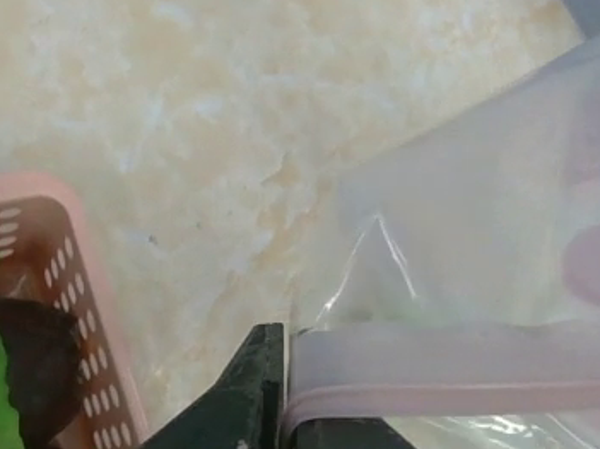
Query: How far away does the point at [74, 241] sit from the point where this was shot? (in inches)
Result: Around 10.8 in.
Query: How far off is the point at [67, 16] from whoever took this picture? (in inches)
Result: 15.4 in.
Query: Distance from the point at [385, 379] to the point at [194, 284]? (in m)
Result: I get 0.272 m.
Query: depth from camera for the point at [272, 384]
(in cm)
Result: Depth: 11.0 cm.
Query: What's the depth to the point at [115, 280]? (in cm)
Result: The camera is 35.8 cm from the point at [115, 280].
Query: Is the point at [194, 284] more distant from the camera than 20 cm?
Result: yes
